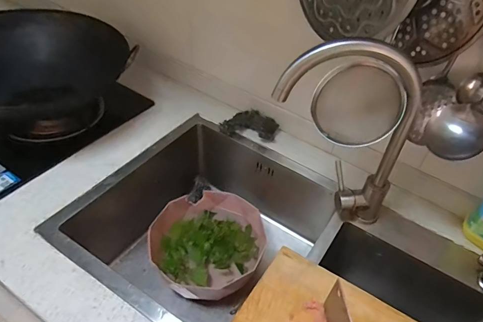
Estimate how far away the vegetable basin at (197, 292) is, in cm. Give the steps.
Endpoints: (147, 240), (266, 240)
Physical span ≈ 26.9 cm
Apparent span = 266 − 147 = 119 px
Focal length ≈ 360 px
Depth = focal length × physical span ÷ apparent span = 360 × 26.9 ÷ 119 = 81.4 cm
